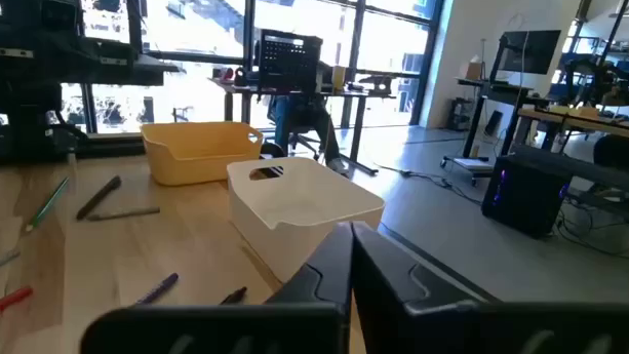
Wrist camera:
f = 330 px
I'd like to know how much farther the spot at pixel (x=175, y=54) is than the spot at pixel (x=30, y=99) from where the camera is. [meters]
2.9

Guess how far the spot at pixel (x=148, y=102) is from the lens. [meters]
3.4

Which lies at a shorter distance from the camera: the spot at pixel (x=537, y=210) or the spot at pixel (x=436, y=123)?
spot at pixel (x=537, y=210)

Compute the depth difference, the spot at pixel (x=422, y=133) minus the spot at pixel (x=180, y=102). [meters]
1.7

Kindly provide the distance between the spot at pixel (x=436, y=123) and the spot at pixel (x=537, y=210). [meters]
3.6

